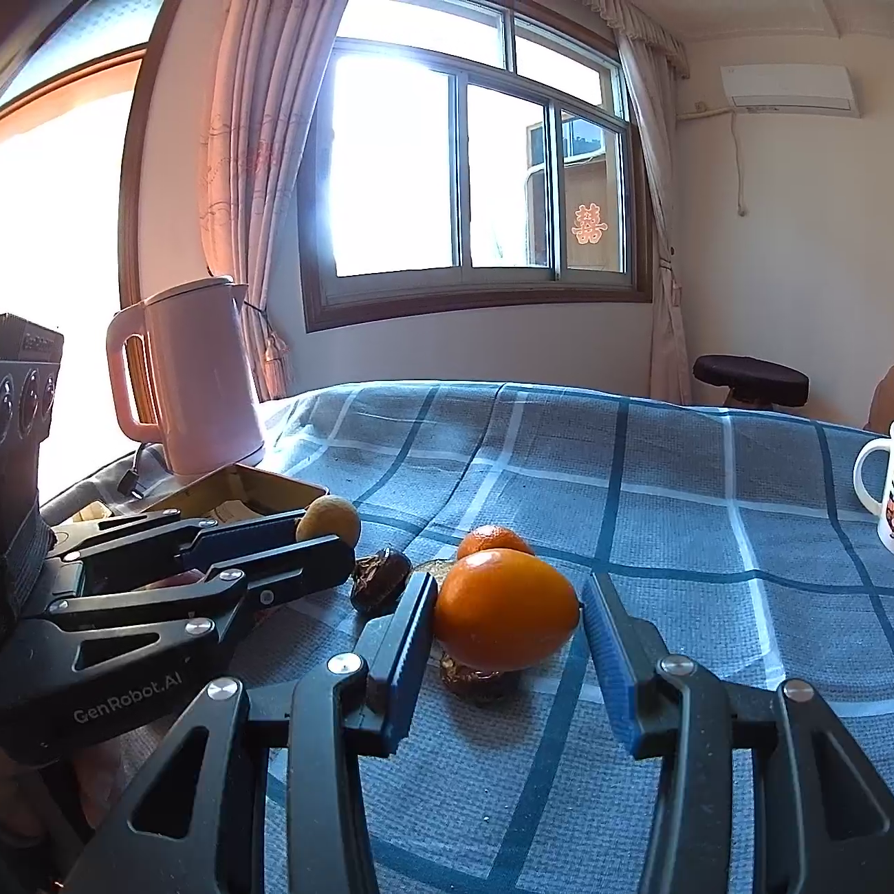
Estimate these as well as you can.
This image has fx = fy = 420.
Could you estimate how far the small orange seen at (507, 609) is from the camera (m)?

0.102

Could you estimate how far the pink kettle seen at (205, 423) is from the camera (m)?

0.386

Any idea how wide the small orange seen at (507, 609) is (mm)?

38

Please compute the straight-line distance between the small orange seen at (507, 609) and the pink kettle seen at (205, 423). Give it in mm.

451

